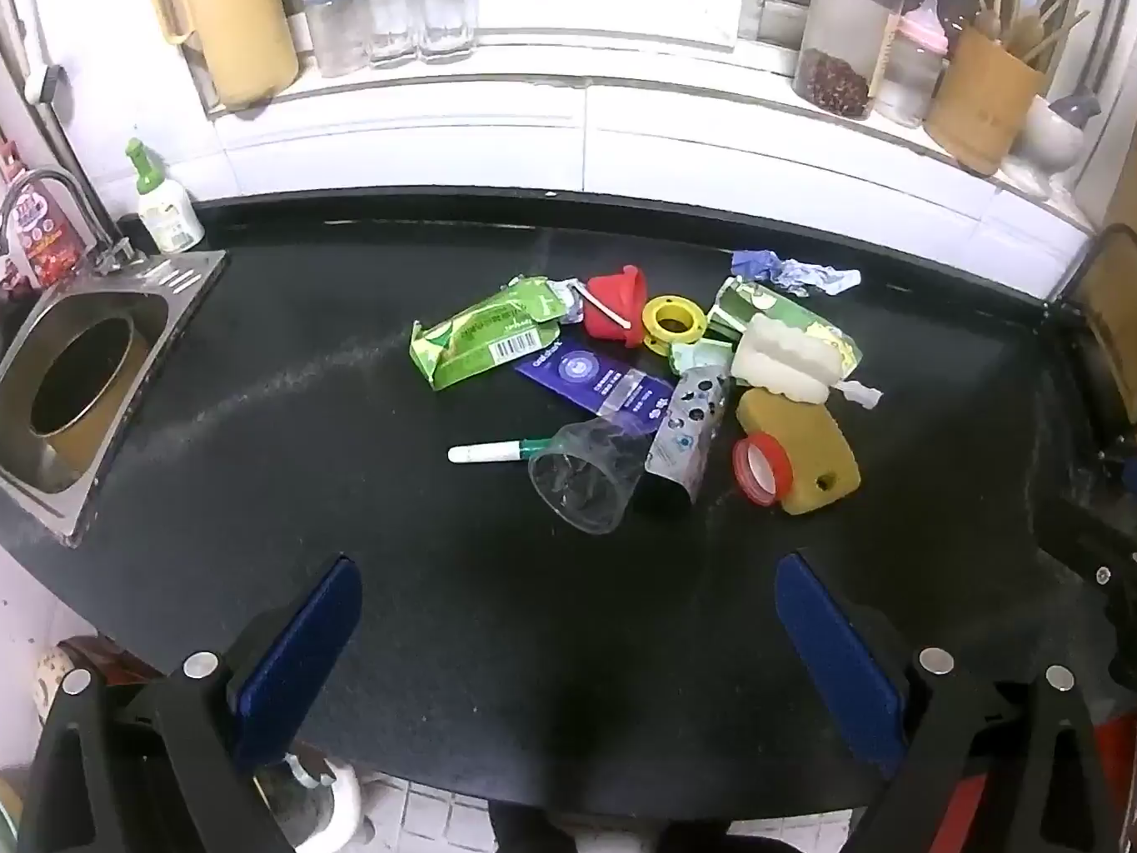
- Judging from the image, how far is the spotted foil wrapper at (686, 429) from the yellow sponge at (803, 454)? Tell me briefly.
- That's roughly 3.6 in.
- What's the depth to the red-rimmed cap? Tell me briefly.
- Roughly 13.3 in from the viewpoint.
- Estimate depth: the white pen. Tell me briefly.
- Close to 14.5 in.
- how long the purple packet in real life
Tell me briefly.
- Somewhere around 4.5 in.
